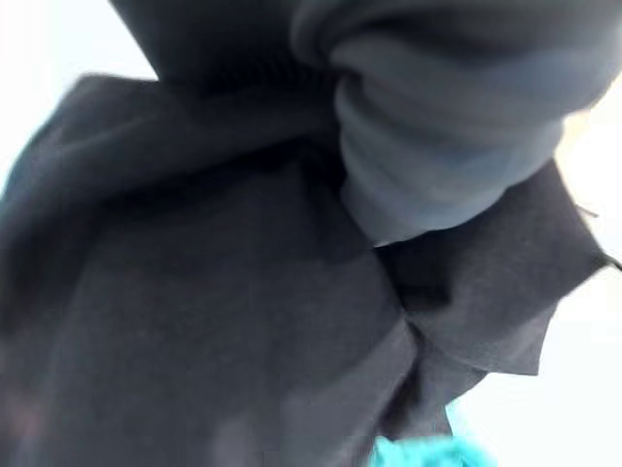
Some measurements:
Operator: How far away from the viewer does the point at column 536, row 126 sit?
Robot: About 59 mm.
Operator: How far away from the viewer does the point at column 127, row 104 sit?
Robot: About 108 mm.
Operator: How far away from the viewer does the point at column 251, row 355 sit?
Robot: About 99 mm.
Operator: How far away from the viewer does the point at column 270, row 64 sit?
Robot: About 88 mm.
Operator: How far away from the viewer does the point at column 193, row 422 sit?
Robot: About 95 mm.
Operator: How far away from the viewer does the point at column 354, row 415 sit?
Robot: About 116 mm.
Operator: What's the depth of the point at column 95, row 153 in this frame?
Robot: About 99 mm.
